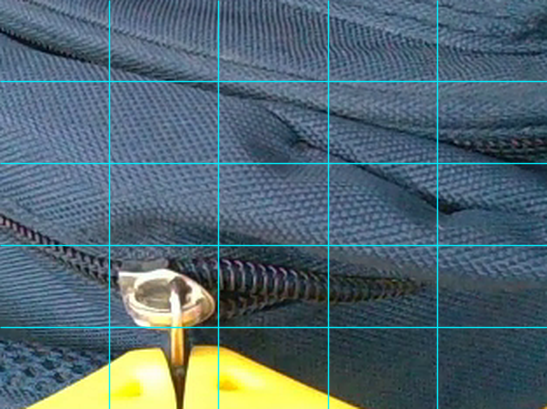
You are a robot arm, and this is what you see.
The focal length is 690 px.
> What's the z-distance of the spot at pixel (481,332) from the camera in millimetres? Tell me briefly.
Close to 107 millimeters.
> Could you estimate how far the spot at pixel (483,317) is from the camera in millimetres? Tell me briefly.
Somewhere near 104 millimeters.
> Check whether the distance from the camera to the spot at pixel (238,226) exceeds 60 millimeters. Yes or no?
Yes
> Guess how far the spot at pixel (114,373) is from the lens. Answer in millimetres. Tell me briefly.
Around 85 millimeters.
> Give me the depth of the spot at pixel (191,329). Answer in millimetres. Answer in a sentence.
I'd estimate 95 millimeters.
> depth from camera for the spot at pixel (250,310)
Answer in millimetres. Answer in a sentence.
That's 95 millimeters.
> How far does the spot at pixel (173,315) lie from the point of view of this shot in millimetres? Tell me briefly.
Somewhere near 88 millimeters.
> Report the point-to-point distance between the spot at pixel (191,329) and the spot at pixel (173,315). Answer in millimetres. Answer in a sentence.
The distance is about 7 millimeters.
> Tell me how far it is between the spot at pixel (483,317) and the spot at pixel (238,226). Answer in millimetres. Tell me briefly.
40 millimeters or so.
